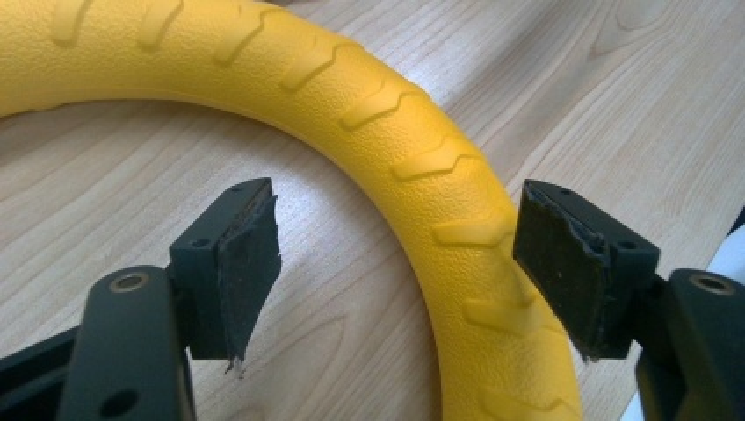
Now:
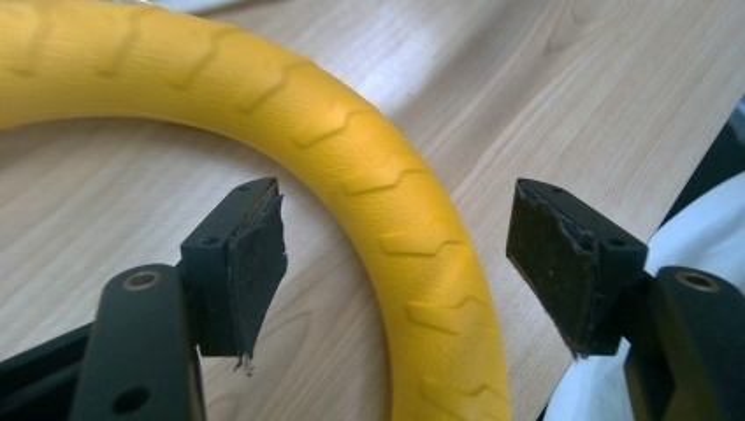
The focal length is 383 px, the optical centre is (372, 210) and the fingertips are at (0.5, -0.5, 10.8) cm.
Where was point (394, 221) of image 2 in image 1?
[450, 209]
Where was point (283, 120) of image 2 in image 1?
[329, 99]
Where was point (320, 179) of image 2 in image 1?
[366, 164]
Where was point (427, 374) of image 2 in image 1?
[490, 384]
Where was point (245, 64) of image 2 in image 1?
[292, 41]
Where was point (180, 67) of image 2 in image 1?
[224, 42]
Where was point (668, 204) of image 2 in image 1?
[733, 215]
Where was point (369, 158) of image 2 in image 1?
[423, 141]
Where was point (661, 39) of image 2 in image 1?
[711, 47]
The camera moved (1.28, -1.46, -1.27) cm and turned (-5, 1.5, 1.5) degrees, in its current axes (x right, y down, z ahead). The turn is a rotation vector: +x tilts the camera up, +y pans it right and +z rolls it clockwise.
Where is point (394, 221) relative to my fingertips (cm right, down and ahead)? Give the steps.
In image 1: (450, 209)
Lens distortion: small
With the camera's turn undone = (450, 209) rotated by (5, -1.5, -1.5) degrees = (439, 174)
Shift in y = 174 - 221 = -47 px
Pixels from centre = 174 - 210 = -36 px
Depth = (focal length * move down - pixels from centre * move ahead) / shift = (383 * (-1.46) - (-36) * (-1.27)) / (-47) = (-559.18 - 45.72) / (-47) = -604.9 / (-47) = 12.9 cm
Right of the camera = (x - centre x) * depth / focal length = (394 - 372) * 12.9 / 383 = 0.7 cm
Down from the camera = (y - centre y) * depth / focal length = (221 - 210) * 12.9 / 383 = 0.4 cm
Offset = (right, down, depth) - fingertips = (0.7, 0.4, 12.9) - (0.5, -0.5, 10.8) = (0.2, 0.9, 2.1) cm
Is that point where the fingertips would close? no
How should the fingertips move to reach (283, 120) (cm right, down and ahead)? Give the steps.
In image 1: (329, 99)
Lens distortion: small
With the camera's turn undone = (329, 99) rotated by (5, -1.5, -1.5) degrees = (314, 63)
Shift in y = 63 - 120 = -57 px
Pixels from centre = 63 - 210 = -147 px
Depth = (focal length * move down - pixels from centre * move ahead) / shift = (383 * (-1.46) - (-147) * (-1.27)) / (-57) = (-559.18 - 186.69) / (-57) = -745.87 / (-57) = 13.1 cm
Right of the camera = (x - centre x) * depth / focal length = (283 - 372) * 13.1 / 383 = -3.0 cm
Down from the camera = (y - centre y) * depth / focal length = (120 - 210) * 13.1 / 383 = -3.1 cm
Offset = (right, down, depth) - fingertips = (-3.0, -3.1, 13.1) - (0.5, -0.5, 10.8) = (-3.5, -2.6, 2.3) cm
Is that point where the fingertips would close? no
